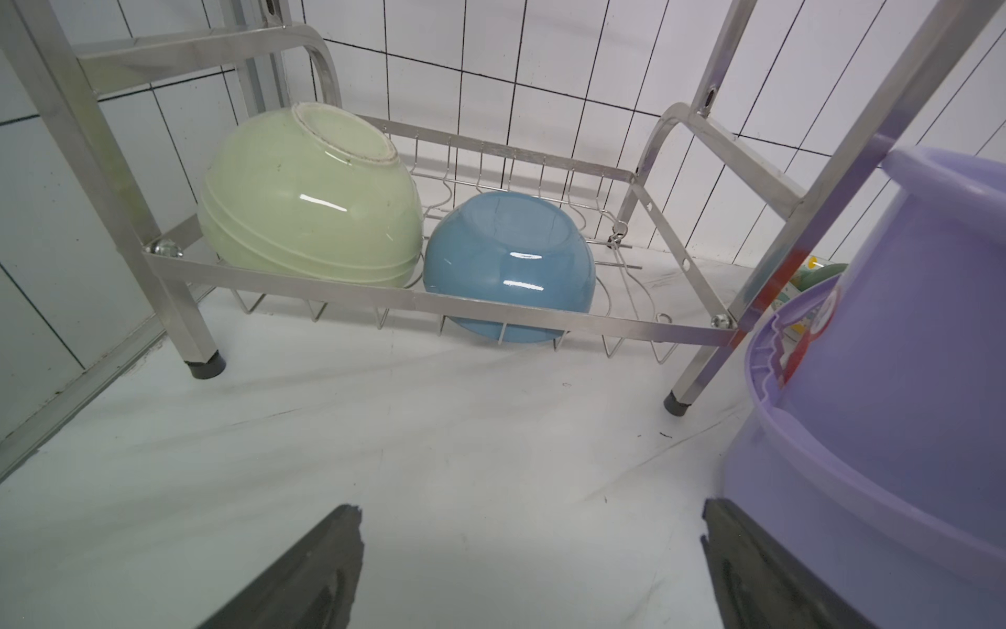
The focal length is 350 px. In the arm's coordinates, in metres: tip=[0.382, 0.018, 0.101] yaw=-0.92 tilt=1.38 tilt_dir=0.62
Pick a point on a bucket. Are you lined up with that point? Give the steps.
Bucket: at (896, 387)
Spot straight below the gripper: (479, 617)
Offset right in the image ≈ 0.123 m
Offset up in the image ≈ 0.036 m
Image right, in the arm's axes = (cos(yaw), sin(yaw)) = (cos(-0.92), sin(-0.92)) = (0.606, -0.796)
Image up, in the arm's axes = (-sin(yaw), cos(yaw)) = (0.796, 0.606)
Move = offset right · image right + offset up · image up = 0.123 · (0.606, -0.796) + 0.036 · (0.796, 0.606) = (0.103, -0.076) m
Goal = tip + move = (0.382, 0.018) + (0.103, -0.076) = (0.485, -0.058) m
Length of the move = √(0.103² + (-0.076)²) = 0.128 m
Lined up (within 0.02 m)? 0.128 ≥ 0.02, so no
